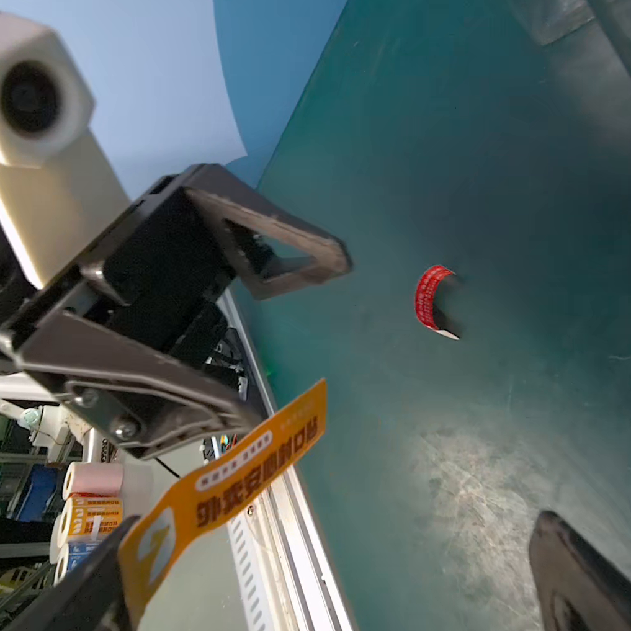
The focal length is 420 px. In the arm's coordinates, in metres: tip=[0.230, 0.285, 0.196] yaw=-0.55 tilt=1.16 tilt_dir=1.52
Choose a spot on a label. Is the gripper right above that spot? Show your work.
Label: at (166, 537)
Where the gripper would land: (617, 540)
Gap right in the image ≈ -0.022 m
Gap up in the image ≈ 0.001 m
Image right, in the arm's axes = (cos(yaw), sin(yaw)) = (cos(-0.55), sin(-0.55)) = (0.853, -0.523)
Image up, in the arm's axes = (-sin(yaw), cos(yaw)) = (0.523, 0.853)
Move = gap right · image right + gap up · image up = -0.022 · (0.853, -0.523) + 0.001 · (0.523, 0.853) = (-0.018, 0.012) m
Target = tip + move = (0.230, 0.285) + (-0.018, 0.012) = (0.212, 0.297) m
Length of the move = √((-0.018)² + 0.012²) = 0.022 m
Lined up (within 0.02 m)? 0.022 ≥ 0.02, so no
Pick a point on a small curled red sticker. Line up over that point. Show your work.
Small curled red sticker: at (431, 317)
Where the gripper would land: (617, 540)
Gap right in the image ≈ -0.091 m
Gap up in the image ≈ 0.144 m
Image right, in the arm's axes = (cos(yaw), sin(yaw)) = (cos(-0.55), sin(-0.55)) = (0.853, -0.523)
Image up, in the arm's axes = (-sin(yaw), cos(yaw)) = (0.523, 0.853)
Move = gap right · image right + gap up · image up = -0.091 · (0.853, -0.523) + 0.144 · (0.523, 0.853) = (-0.002, 0.170) m
Target = tip + move = (0.230, 0.285) + (-0.002, 0.170) = (0.228, 0.455) m
Length of the move = √((-0.002)² + 0.170²) = 0.170 m
Lined up before the move (within 0.02 m)? 0.170 ≥ 0.02, so no
